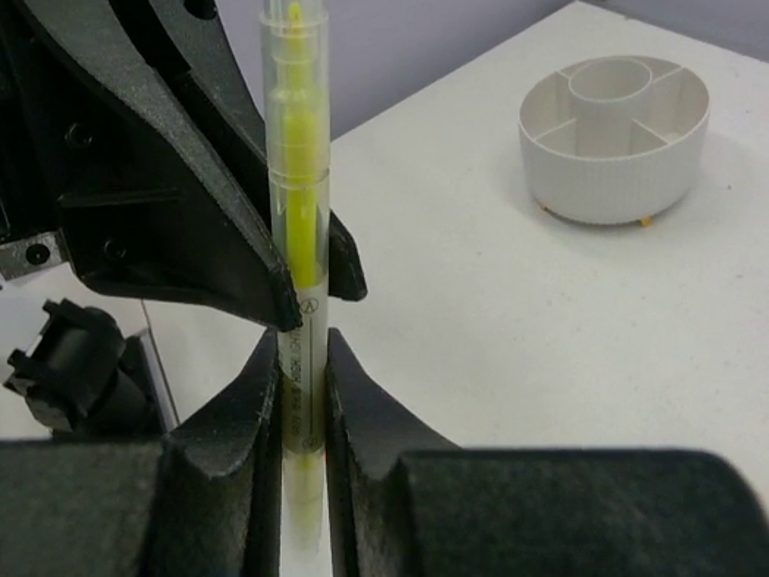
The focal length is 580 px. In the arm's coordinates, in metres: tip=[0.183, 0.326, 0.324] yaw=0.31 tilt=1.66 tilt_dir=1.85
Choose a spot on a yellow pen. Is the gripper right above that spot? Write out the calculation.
Yellow pen: pixel (294, 18)
Going straight down, the gripper lands at: (305, 327)
Error right in the picture: about 0.024 m
Error up in the picture: about 0.003 m
Picture right, in the arm's axes = (cos(yaw), sin(yaw)) = (cos(0.31), sin(0.31)) = (0.952, 0.305)
Picture up, in the arm's axes = (-sin(yaw), cos(yaw)) = (-0.305, 0.952)
Move = error right * picture right + error up * picture up = 0.024 * (0.952, 0.305) + 0.003 * (-0.305, 0.952) = (0.022, 0.010) m
Goal = tip + move = (0.183, 0.326) + (0.022, 0.010) = (0.205, 0.336) m
Length of the move = sqrt(0.022^2 + 0.010^2) = 0.024 m
Lined up (within 0.02 m)? 0.024 >= 0.02, so no
